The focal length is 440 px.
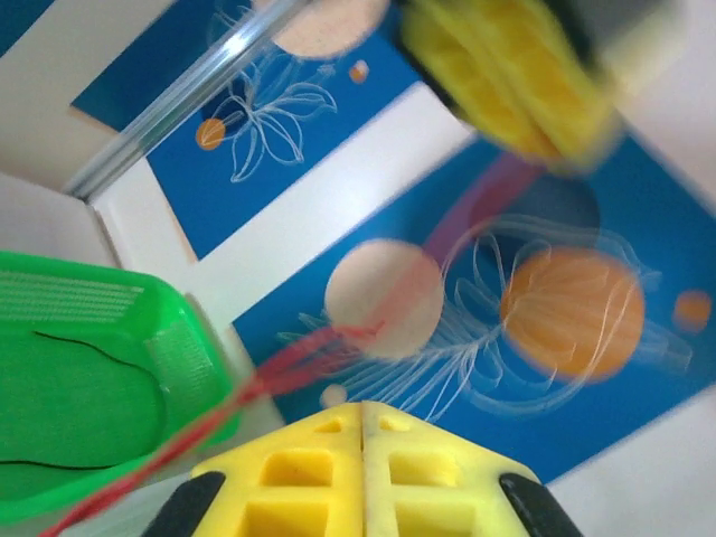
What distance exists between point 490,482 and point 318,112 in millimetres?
712

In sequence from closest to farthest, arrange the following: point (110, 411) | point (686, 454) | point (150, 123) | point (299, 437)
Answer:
point (299, 437) < point (686, 454) < point (110, 411) < point (150, 123)

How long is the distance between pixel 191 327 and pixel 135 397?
122 mm

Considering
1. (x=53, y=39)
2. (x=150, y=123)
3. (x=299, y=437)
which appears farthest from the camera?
(x=150, y=123)

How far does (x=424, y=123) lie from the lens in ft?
2.118

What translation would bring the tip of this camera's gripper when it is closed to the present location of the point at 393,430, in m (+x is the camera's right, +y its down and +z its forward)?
(0.006, -0.004, -0.013)

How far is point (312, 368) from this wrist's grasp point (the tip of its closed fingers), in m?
0.562

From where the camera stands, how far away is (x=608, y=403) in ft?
1.672

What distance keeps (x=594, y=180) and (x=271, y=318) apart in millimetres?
488

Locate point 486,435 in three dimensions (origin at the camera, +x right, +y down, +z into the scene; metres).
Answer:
(0.163, 0.209, 0.548)

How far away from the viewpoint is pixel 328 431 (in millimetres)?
79

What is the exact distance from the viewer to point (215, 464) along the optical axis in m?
0.067

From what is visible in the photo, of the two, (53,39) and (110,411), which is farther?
(53,39)

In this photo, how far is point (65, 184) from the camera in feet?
2.666

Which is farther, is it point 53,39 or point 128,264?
point 128,264

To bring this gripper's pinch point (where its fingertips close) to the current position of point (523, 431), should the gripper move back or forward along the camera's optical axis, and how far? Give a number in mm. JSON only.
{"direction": "forward", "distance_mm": 441}

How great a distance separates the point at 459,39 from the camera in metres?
0.110

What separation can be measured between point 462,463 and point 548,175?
1.909 feet

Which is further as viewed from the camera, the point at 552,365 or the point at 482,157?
the point at 482,157

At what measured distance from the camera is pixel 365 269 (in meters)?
0.639

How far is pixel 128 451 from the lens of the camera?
1.762 ft

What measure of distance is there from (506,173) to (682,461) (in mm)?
391

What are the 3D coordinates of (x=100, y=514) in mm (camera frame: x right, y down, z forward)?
(-214, 206, 365)

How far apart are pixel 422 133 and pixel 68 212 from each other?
0.603m

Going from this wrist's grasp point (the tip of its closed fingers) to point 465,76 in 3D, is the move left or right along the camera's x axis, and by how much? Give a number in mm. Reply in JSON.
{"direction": "right", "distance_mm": 29}

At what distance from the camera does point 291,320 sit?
0.664 m

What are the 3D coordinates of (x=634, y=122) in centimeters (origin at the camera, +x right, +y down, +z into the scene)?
(35.4, -18.5, 55.2)
